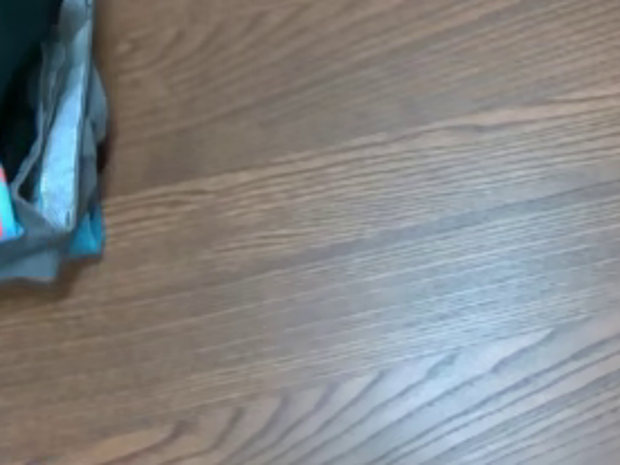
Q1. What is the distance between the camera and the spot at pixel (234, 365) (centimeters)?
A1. 48.5 centimeters

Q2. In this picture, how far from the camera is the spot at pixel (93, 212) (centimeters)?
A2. 51.6 centimeters

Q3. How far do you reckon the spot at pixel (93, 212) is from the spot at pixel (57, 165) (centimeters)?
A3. 5.8 centimeters

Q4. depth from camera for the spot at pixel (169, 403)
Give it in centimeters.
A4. 48.2 centimeters

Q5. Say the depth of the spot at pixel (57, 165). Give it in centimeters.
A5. 46.6 centimeters

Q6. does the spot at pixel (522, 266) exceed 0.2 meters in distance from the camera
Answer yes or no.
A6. yes

